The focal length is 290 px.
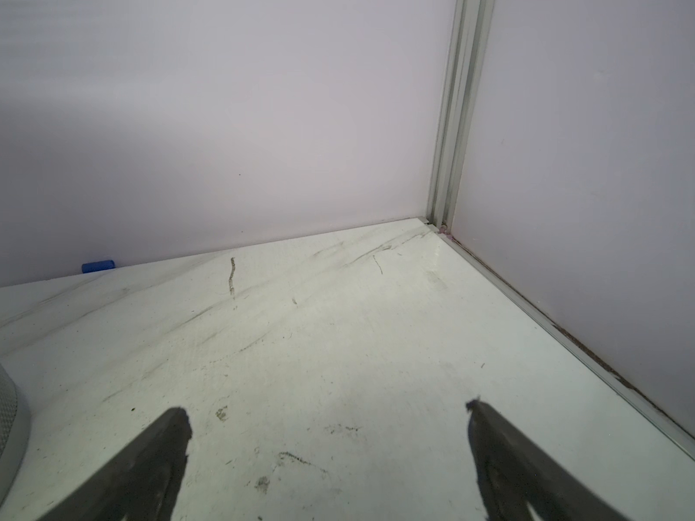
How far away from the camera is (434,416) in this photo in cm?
21.4

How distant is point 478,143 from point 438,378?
31.1cm

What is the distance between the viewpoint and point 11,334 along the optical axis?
259 millimetres

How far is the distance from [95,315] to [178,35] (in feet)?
0.941

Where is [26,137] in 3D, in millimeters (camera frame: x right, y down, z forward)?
(-347, -124, 282)

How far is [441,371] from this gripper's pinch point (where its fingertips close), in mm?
173

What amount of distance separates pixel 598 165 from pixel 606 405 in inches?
7.55

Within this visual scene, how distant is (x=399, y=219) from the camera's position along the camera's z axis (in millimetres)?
497

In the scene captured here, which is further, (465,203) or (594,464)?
(465,203)

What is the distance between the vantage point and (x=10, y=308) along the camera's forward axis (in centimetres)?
28.7

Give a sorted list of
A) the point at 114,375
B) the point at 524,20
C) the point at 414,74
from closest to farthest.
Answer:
1. the point at 114,375
2. the point at 524,20
3. the point at 414,74

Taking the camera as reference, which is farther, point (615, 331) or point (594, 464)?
point (615, 331)

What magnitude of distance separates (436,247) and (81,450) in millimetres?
383

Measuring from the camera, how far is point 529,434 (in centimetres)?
20.7

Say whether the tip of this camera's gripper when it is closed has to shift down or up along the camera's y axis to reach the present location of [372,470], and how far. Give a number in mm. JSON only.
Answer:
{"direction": "down", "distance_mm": 73}

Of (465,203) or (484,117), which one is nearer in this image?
(484,117)

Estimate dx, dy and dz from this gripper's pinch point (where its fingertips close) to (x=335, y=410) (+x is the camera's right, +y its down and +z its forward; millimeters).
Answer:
(-1, 53, 119)

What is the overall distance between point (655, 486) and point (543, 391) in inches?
2.50

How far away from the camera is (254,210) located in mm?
407

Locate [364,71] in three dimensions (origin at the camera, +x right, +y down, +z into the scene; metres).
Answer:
(0.020, -0.224, 0.365)

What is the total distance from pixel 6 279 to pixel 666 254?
0.691m

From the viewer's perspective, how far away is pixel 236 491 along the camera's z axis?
0.172 metres

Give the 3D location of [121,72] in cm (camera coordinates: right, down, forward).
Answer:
(-24.0, -18.7, 28.5)

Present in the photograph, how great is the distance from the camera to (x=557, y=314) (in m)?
0.350

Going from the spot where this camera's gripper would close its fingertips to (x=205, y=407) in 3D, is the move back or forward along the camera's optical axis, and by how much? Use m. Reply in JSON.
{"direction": "forward", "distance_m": 0.116}

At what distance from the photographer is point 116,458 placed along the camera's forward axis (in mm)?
68

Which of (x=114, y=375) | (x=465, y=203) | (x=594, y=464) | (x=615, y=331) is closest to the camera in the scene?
(x=594, y=464)
